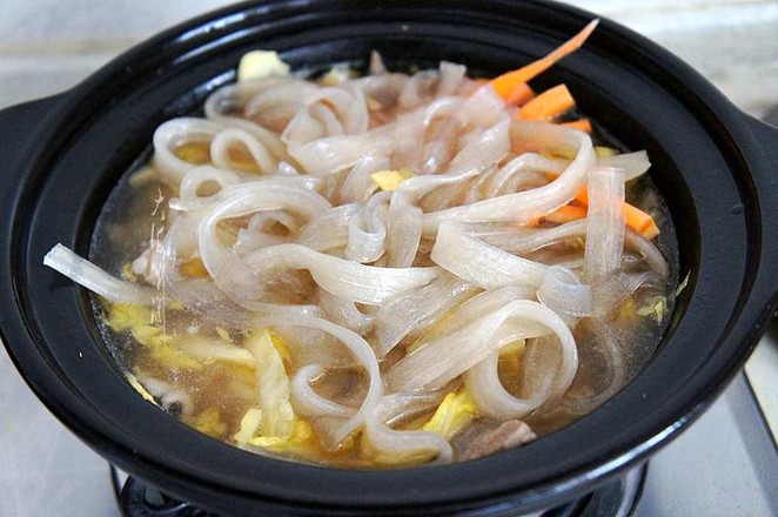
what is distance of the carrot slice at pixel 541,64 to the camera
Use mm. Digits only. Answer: 571
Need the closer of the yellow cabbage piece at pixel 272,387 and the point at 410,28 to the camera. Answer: yellow cabbage piece at pixel 272,387
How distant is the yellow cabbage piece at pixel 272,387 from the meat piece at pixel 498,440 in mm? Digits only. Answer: 83
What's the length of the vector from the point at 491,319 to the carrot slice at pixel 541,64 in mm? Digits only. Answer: 146
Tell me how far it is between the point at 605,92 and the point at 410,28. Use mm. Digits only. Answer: 92
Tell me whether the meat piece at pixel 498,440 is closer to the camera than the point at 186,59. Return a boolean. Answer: True
